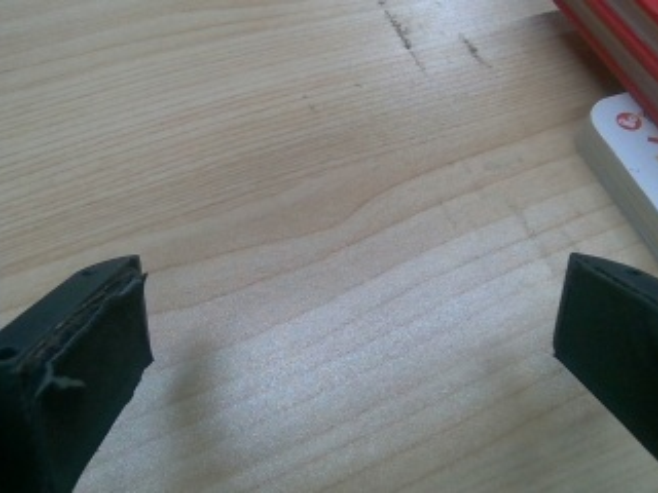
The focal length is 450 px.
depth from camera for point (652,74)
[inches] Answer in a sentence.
That's 5.1 inches.
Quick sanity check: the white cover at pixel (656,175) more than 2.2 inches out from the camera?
yes
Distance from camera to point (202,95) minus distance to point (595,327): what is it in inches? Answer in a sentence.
It's 2.7 inches deeper.
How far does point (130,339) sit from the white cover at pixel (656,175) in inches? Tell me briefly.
Somewhere around 5.4 inches.
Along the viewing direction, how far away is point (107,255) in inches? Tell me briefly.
4.9 inches or so.
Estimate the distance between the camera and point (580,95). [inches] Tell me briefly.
Around 6.0 inches.
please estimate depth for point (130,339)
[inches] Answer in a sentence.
That's 3.1 inches.
